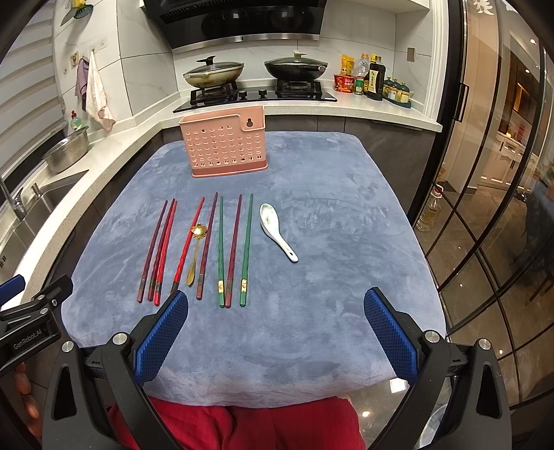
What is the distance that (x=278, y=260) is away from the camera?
32.4 cm

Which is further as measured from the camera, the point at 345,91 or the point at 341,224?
the point at 345,91

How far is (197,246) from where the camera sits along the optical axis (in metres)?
0.348

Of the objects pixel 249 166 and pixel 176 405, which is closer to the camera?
pixel 176 405

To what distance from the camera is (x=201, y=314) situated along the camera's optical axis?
26.4cm

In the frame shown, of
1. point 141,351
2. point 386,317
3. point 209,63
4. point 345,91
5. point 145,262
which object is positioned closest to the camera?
point 141,351

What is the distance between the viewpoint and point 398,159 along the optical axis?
0.932m

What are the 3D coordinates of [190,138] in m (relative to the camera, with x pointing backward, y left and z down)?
(-0.427, 0.189, -0.191)

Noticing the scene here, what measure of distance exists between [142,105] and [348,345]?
1.188 m

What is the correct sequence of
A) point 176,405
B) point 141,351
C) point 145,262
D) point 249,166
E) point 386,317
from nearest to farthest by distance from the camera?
point 141,351 < point 386,317 < point 176,405 < point 145,262 < point 249,166

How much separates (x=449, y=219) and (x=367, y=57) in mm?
1051

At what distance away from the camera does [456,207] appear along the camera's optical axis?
824 mm

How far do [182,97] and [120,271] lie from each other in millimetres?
1303

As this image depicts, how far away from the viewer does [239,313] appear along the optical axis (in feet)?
0.871

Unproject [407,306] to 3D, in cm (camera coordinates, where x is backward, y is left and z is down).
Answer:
(-25.3, -18.6, 11.5)

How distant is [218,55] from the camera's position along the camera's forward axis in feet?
3.334

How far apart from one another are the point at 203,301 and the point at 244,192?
244 millimetres

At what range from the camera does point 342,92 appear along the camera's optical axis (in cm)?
104.4

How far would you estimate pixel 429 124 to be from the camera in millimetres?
768

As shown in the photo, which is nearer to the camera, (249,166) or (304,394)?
(304,394)

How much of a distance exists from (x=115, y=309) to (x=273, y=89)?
122.2 cm

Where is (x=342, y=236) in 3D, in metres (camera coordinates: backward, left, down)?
(-0.352, -0.110, 0.018)

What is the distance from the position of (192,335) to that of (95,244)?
329 mm
